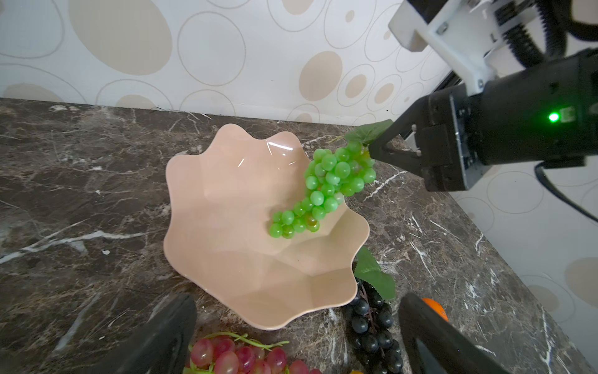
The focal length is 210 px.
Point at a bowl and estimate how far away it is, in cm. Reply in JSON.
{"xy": [226, 233], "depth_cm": 26.2}
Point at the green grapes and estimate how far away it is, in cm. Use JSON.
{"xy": [323, 191], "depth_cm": 26.7}
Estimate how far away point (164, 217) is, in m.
0.256
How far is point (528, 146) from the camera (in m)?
0.127
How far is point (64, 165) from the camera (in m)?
0.244
